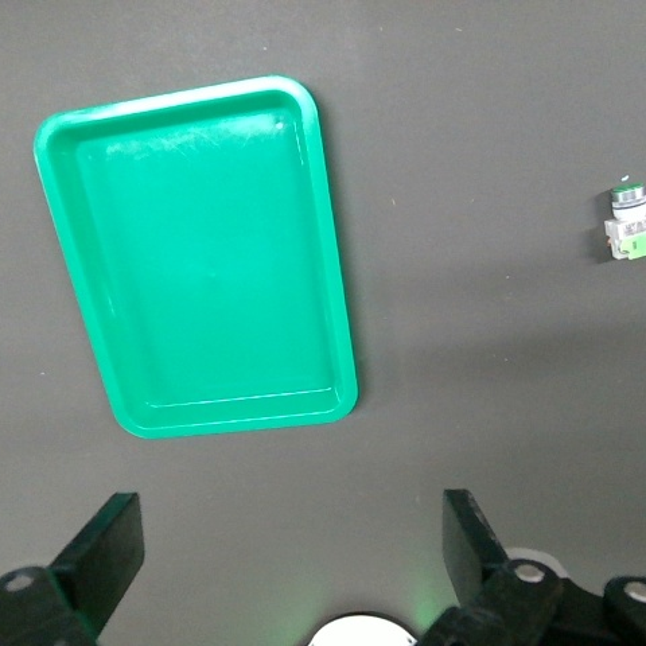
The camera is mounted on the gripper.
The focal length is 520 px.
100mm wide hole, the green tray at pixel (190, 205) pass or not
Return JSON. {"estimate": false}
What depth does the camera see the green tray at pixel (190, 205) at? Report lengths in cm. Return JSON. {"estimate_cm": 50.5}
